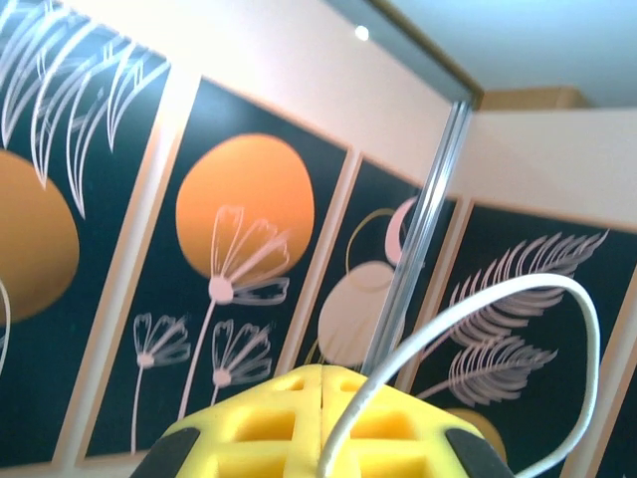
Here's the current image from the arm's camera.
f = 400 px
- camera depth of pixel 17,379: 52 cm.
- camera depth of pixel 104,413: 60 cm.
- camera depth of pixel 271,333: 76 cm.
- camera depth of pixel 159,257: 60 cm.
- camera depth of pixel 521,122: 82 cm.
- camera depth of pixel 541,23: 216 cm.
